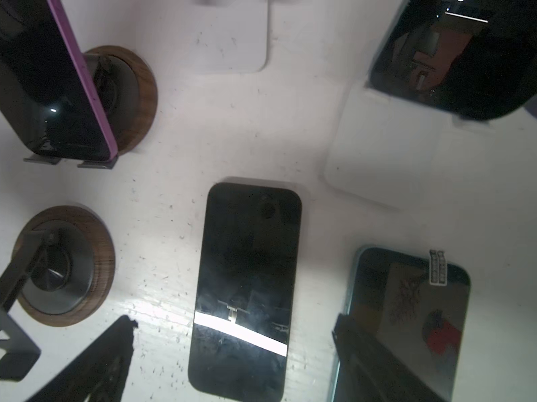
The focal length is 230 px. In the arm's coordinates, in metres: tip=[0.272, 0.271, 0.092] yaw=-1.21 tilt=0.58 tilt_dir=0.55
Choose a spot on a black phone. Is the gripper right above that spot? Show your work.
Black phone: at (246, 285)
Spot straight below the gripper: (249, 283)
Error right in the image ≈ -0.003 m
Error up in the image ≈ -0.002 m
Image right, in the arm's axes = (cos(yaw), sin(yaw)) = (cos(-1.21), sin(-1.21)) = (0.353, -0.936)
Image up, in the arm's axes = (-sin(yaw), cos(yaw)) = (0.936, 0.353)
Move = error right × image right + error up × image up = -0.003 × (0.353, -0.936) + (-0.002) × (0.936, 0.353) = (-0.003, 0.002) m
Target = tip + move = (0.272, 0.271) + (-0.003, 0.002) = (0.269, 0.273) m
Length of the move = √((-0.003)² + 0.002²) = 0.004 m
Lined up (within 0.02 m)? 0.004 < 0.02, so yes
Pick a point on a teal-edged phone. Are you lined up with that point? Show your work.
Teal-edged phone: at (410, 306)
Spot straight below the gripper: (249, 283)
Error right in the image ≈ 0.108 m
Error up in the image ≈ -0.010 m
Image right, in the arm's axes = (cos(yaw), sin(yaw)) = (cos(-1.21), sin(-1.21)) = (0.353, -0.936)
Image up, in the arm's axes = (-sin(yaw), cos(yaw)) = (0.936, 0.353)
Move = error right × image right + error up × image up = 0.108 × (0.353, -0.936) + (-0.010) × (0.936, 0.353) = (0.029, -0.105) m
Target = tip + move = (0.272, 0.271) + (0.029, -0.105) = (0.301, 0.166) m
Length of the move = √(0.029² + (-0.105)²) = 0.109 m
Lined up (within 0.02 m)? 0.109 ≥ 0.02, so no
